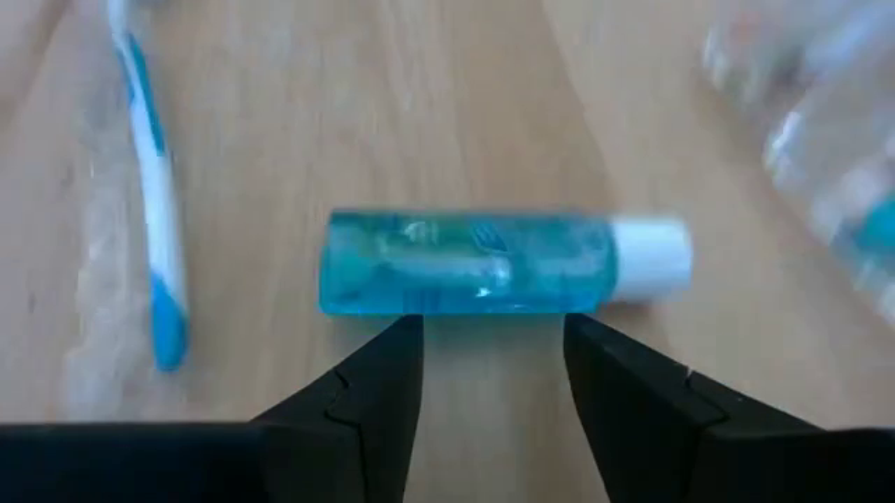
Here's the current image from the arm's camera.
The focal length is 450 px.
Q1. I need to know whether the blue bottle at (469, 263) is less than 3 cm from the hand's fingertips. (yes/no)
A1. yes

